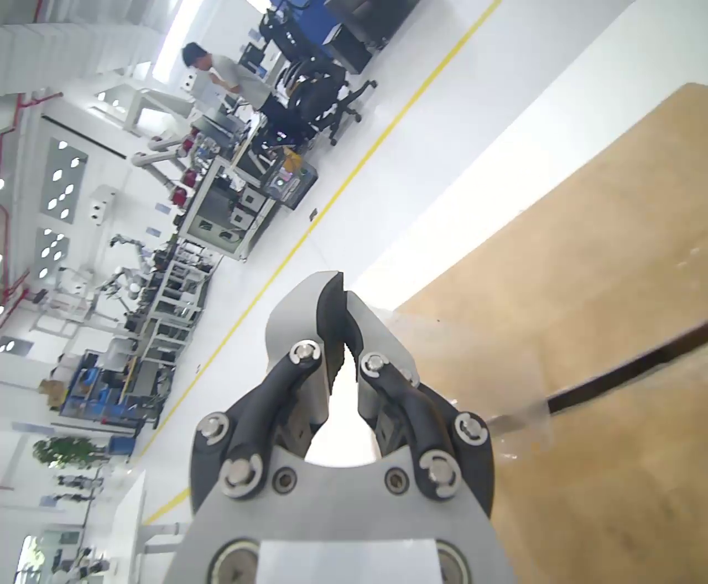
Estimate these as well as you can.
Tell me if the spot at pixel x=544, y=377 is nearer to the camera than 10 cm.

no

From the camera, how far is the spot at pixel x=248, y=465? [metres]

0.059 m

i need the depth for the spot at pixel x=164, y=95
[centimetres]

451.6 cm

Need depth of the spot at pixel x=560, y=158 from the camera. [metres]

0.336 m

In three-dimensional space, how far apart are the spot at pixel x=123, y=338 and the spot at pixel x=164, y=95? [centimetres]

442.0 cm

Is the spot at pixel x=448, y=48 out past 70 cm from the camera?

yes

